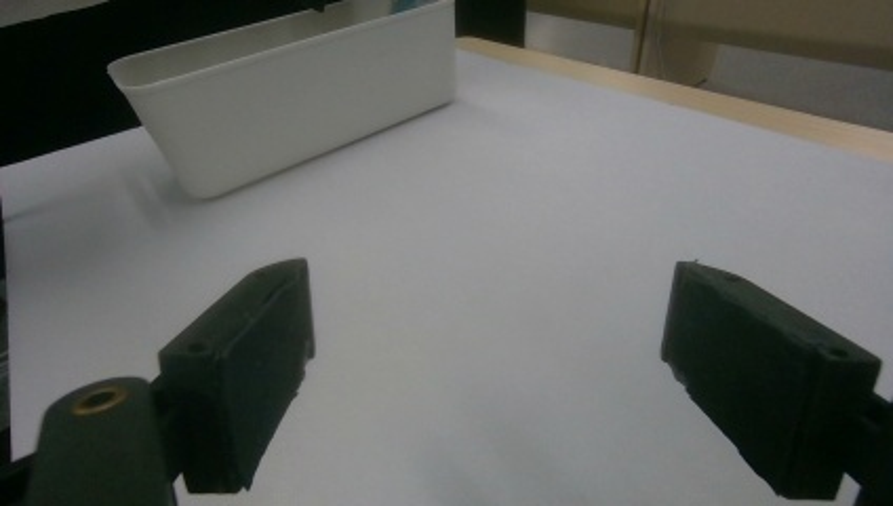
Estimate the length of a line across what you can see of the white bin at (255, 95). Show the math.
Physical size ≈ 25.7 cm
Edges: (149, 132), (453, 54)
Size in the image = √((453 − 149)² + (132 − 54)²) = 314 px
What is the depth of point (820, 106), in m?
1.778
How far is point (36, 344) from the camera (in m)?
0.258
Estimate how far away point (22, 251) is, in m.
0.329
